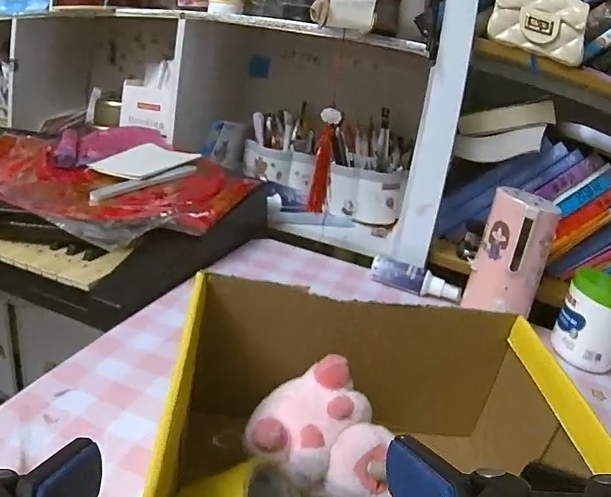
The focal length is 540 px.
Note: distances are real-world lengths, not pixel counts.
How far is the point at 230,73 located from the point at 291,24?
25.6 cm

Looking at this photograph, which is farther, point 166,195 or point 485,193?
point 485,193

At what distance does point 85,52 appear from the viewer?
1098 millimetres

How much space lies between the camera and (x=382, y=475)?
0.291 meters

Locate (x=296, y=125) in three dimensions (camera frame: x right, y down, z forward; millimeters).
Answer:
(-13, -221, 949)

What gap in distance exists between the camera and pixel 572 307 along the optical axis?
1.911 ft

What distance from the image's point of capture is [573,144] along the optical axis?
69.6 cm

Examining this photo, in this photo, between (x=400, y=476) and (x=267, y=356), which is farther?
(x=267, y=356)

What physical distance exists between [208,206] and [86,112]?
1.983 ft

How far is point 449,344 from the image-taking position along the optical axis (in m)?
0.385

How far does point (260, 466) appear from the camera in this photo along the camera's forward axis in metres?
0.249

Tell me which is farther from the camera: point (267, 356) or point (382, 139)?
point (382, 139)

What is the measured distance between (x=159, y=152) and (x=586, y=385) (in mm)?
676

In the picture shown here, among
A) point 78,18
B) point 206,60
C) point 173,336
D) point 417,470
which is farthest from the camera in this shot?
point 78,18

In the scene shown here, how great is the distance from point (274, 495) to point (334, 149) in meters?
0.703

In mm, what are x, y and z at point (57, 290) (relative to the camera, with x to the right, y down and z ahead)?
(-266, 42, 535)

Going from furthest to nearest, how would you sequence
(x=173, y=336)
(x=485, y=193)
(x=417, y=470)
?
1. (x=485, y=193)
2. (x=173, y=336)
3. (x=417, y=470)

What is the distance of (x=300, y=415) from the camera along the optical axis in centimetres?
31.3

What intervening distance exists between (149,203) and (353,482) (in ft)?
1.466

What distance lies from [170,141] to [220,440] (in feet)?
1.994

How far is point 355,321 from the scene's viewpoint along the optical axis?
1.222 feet

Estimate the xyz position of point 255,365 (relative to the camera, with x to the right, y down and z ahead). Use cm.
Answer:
(-3.5, 8.4, 37.7)

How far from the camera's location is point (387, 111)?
3.007 feet
